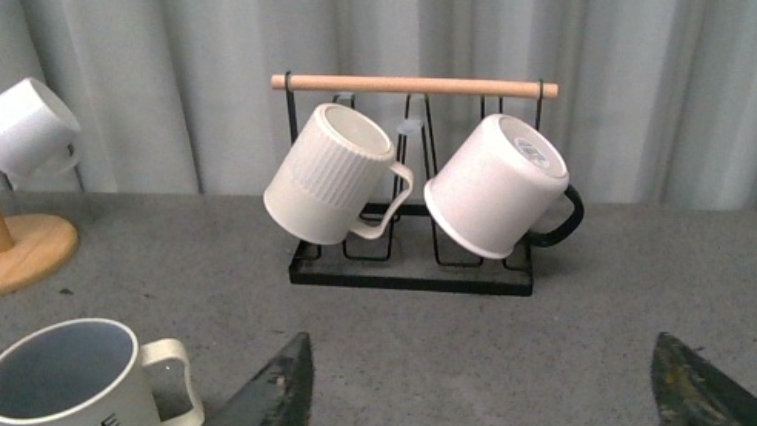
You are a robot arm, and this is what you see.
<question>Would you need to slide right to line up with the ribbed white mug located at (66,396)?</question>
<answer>no</answer>
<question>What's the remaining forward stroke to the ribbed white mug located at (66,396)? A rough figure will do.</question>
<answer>about 8 in</answer>
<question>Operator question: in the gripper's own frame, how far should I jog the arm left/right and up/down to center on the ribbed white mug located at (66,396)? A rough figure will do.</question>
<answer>left: 9 in, down: 9 in</answer>
